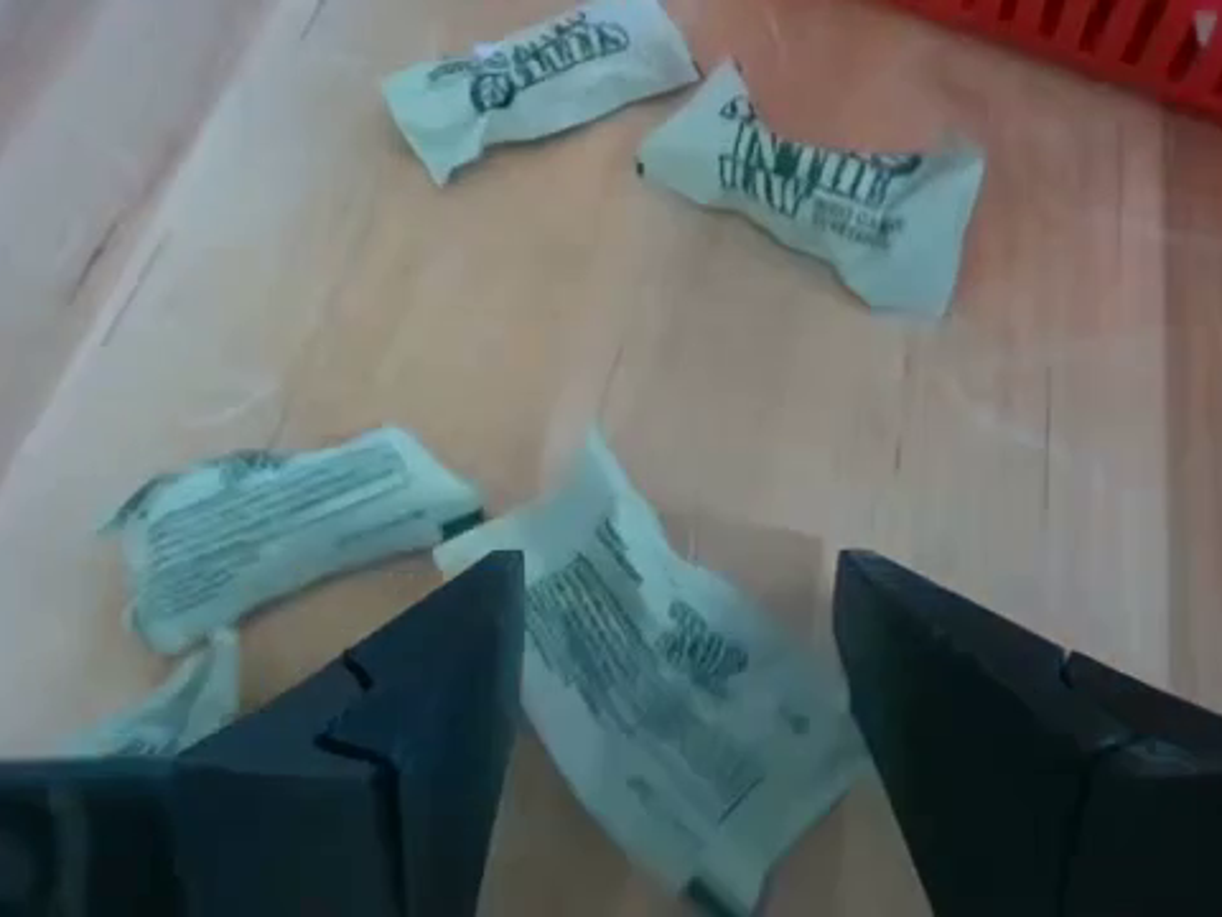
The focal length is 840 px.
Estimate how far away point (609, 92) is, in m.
0.152
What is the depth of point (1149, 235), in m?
0.128
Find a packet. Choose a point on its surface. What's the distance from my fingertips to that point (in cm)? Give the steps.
Where the fingertips would meet: at (703, 596), depth ≈ 10.9 cm
Packet: at (861, 207), depth ≈ 12.5 cm
Ahead = object depth - fingertip depth = 12.5 - 10.9 = 1.6 cm
Right of the fingertips ≈ 2.5 cm
Down from the fingertips ≈ -5.6 cm
Total distance = √(ahead² + right² + down²) = √(1.6² + 2.5² + (-5.6)²) = 6.3 cm
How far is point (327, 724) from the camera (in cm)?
6.2
